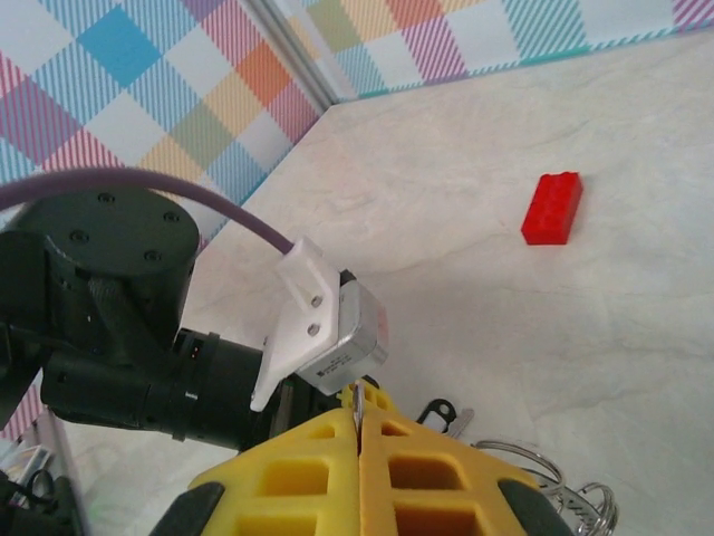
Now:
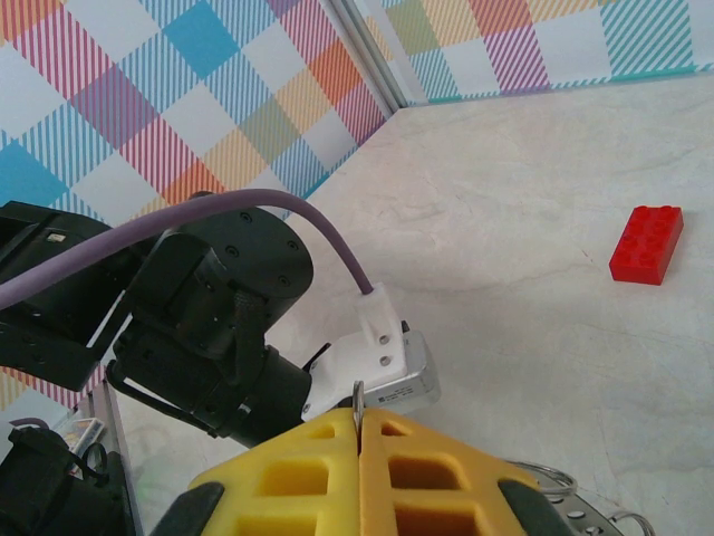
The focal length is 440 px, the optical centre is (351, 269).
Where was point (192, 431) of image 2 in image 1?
[143, 443]
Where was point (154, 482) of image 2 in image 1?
[107, 501]
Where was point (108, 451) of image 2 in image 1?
[56, 477]
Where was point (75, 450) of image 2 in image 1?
[20, 481]
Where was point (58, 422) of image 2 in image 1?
[2, 457]
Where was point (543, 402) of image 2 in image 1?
[470, 364]
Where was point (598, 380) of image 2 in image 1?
[516, 337]
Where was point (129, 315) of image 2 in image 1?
moved
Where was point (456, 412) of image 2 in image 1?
[393, 385]
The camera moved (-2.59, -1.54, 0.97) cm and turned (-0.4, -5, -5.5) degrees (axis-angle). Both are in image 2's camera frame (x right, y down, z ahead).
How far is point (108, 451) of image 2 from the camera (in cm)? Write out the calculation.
Match in image 1: (56, 477)
Lens distortion: small
Corrected for the turn = (56, 477) rotated by (0.4, 5, 5.5) degrees = (92, 437)
Shift in x = 92 - 108 = -16 px
Pixels from centre = 92 - 351 = -259 px
Depth = (focal length × move right - pixels from centre × move ahead) / shift = (440 × (-2.59) - (-259) × 0.97) / (-16) = (-1139.6 - (-251.23)) / (-16) = -888.37 / (-16) = 55.5 cm
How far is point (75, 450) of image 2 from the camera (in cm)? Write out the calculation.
Match in image 1: (20, 481)
Lens distortion: small
Corrected for the turn = (20, 481) rotated by (0.4, 5, 5.5) degrees = (60, 436)
Shift in x = 60 - 75 = -15 px
Pixels from centre = 60 - 351 = -291 px
Depth = (focal length × move right - pixels from centre × move ahead) / shift = (440 × (-2.59) - (-291) × 0.97) / (-15) = (-1139.6 - (-282.27)) / (-15) = -857.33 / (-15) = 57.2 cm
